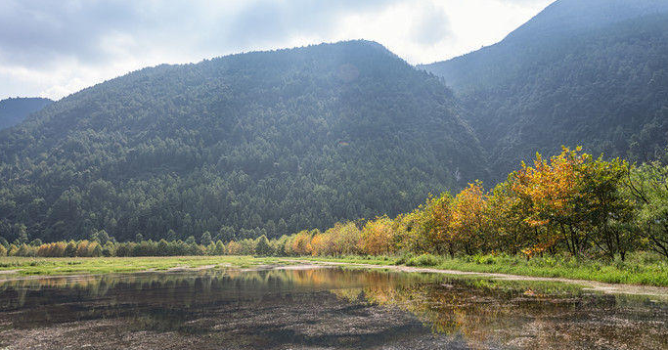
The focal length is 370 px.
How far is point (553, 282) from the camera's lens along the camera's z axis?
2187 centimetres

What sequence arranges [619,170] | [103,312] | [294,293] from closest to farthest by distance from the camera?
1. [103,312]
2. [294,293]
3. [619,170]

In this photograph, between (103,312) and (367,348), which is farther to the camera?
(103,312)

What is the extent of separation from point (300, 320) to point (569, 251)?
26.1 m

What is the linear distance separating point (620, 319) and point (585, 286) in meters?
9.35

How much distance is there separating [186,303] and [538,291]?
17.2m

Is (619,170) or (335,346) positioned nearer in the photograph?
(335,346)

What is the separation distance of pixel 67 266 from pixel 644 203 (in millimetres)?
79544

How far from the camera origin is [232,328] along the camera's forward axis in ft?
38.6

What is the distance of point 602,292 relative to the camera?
16.6m

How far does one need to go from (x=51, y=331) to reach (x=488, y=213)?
37793mm

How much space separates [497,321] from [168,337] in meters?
9.92

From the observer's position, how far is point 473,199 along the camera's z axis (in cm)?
4234

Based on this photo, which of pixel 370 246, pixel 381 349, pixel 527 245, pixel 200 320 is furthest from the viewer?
pixel 370 246

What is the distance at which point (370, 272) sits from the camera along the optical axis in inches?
1549

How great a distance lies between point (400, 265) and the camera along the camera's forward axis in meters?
48.1

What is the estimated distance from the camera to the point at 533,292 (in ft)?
58.1

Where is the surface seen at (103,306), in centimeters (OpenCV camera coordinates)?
(-1112, 634, 1784)

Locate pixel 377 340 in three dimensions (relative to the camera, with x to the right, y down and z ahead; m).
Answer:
(1.14, 4.39, 9.80)

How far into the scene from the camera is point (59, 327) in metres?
12.8

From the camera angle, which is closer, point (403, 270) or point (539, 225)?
point (539, 225)

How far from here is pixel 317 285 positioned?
25.7 meters

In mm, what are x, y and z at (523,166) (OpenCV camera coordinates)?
(17319, -747, 33813)
